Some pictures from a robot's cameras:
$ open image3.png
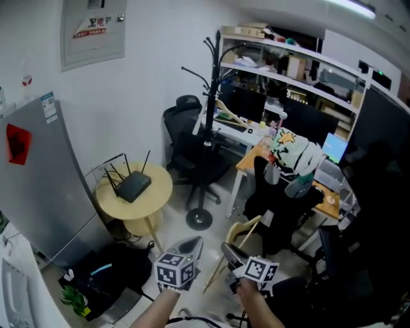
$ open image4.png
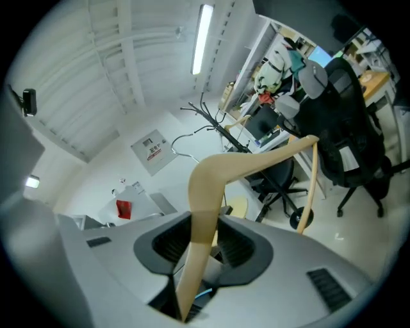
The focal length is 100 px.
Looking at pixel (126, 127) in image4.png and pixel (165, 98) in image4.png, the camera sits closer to pixel (126, 127) in image4.png.
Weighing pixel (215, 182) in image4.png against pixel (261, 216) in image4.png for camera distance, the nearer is pixel (215, 182) in image4.png.
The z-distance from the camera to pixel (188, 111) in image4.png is 2.01 metres.
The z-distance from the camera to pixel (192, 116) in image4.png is 1.97 metres.
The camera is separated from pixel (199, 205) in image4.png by 0.11 metres.
